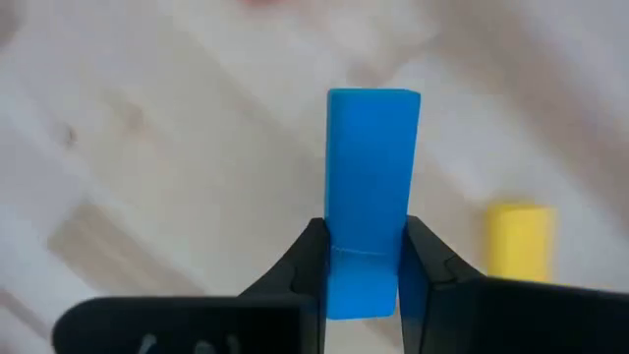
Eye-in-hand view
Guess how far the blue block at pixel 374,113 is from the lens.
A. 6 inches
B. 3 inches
B
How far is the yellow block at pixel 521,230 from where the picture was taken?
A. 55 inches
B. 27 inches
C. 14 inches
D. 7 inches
D
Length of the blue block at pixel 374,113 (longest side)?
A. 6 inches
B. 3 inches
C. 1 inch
B
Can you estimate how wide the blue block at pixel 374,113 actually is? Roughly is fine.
1 inch
